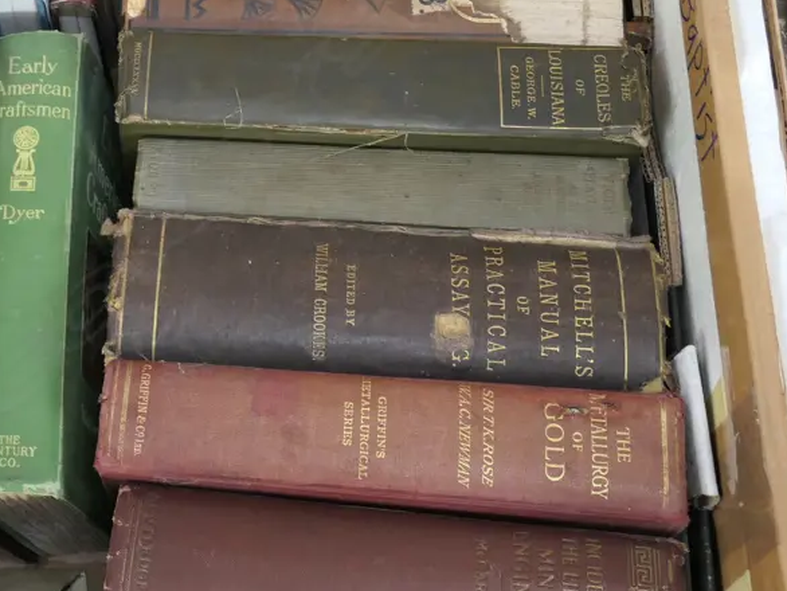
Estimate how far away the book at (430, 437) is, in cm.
74.6
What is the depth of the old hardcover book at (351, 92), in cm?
80.4
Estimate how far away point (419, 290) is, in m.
0.729
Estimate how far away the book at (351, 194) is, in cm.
79.9
